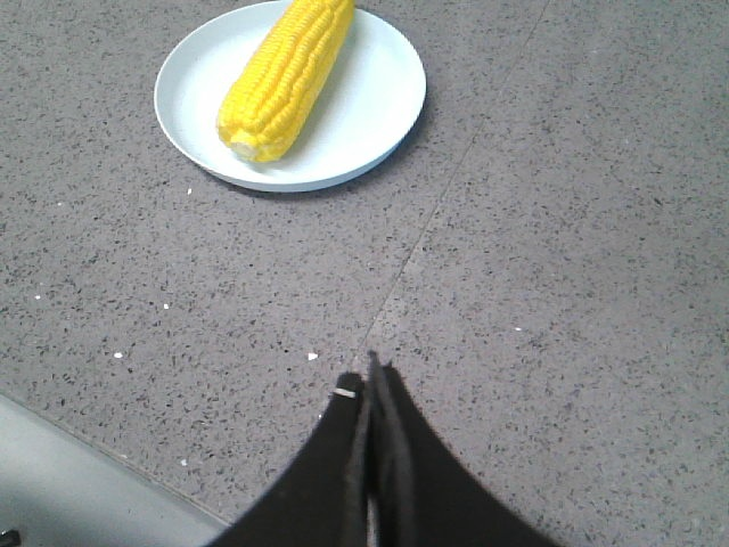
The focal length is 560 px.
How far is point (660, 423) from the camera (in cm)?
28.1
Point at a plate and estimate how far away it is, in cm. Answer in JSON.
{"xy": [368, 107], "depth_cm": 40.0}
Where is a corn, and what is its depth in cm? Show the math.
Position in the image: (264, 111)
Edges: (252, 56), (320, 90)
Apparent size = √((320 - 252)² + (90 - 56)²) = 76 px
Real size ≈ 4.8 cm
Depth = focal length · real size / apparent size = 560 · 4.8 / 76 = 35.4 cm
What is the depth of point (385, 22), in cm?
42.2
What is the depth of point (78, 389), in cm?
29.1
